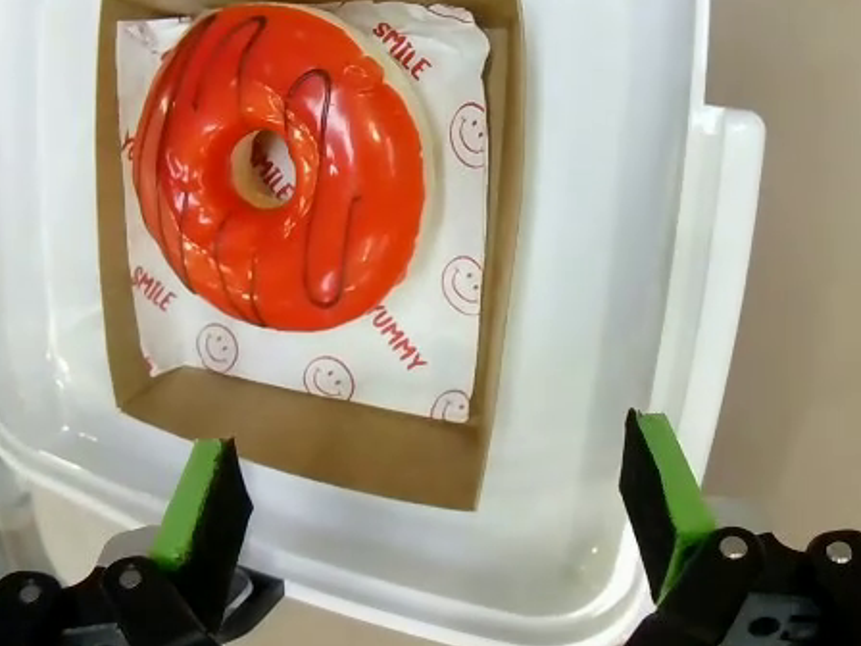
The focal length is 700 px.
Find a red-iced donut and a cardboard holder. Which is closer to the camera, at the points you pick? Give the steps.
Red-iced donut: at (306, 262), depth: about 18.2 cm
Cardboard holder: at (348, 445), depth: about 21.2 cm
Depths: 18.2 < 21.2
Closer to the camera: red-iced donut
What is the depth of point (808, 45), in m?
0.158
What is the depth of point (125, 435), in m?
0.278
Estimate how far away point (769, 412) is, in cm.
18.0
